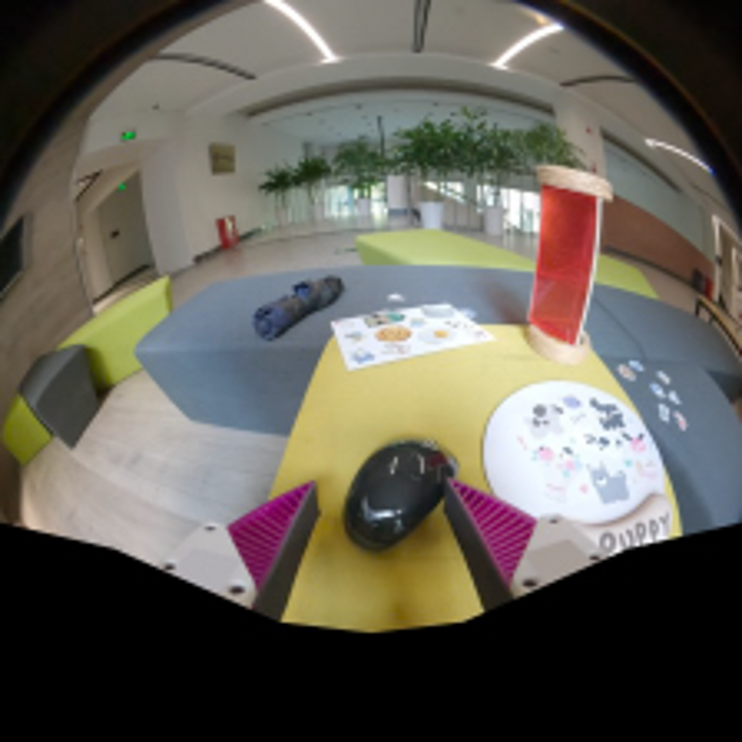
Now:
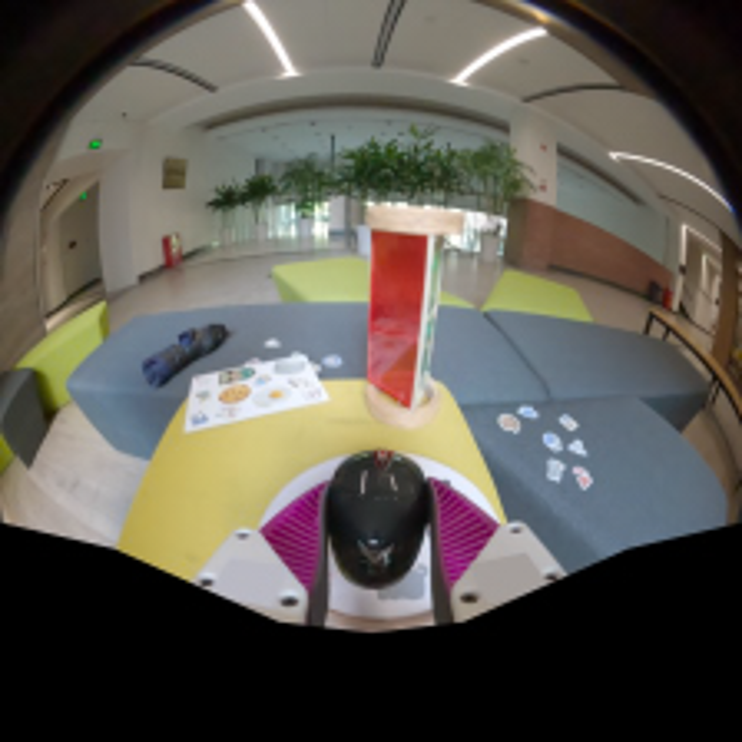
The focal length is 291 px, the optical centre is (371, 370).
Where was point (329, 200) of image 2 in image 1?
[385, 180]
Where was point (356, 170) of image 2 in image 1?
[414, 149]
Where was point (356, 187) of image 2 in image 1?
[415, 166]
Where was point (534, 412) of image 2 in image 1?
[640, 366]
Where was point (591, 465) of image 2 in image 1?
[684, 412]
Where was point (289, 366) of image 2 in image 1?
[437, 311]
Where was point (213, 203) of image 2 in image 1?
[266, 186]
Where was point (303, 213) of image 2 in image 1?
[360, 193]
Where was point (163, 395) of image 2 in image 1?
[280, 347]
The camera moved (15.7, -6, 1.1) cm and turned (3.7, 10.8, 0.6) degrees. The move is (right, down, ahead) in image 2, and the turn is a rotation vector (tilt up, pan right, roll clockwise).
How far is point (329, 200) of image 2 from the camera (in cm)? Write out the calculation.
Same point in image 1: (385, 180)
Lens distortion: too large to triangulate
Depth ≈ 478.7 cm
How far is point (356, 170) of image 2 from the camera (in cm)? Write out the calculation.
Same point in image 1: (414, 149)
Lens distortion: too large to triangulate
Depth ≈ 307.1 cm
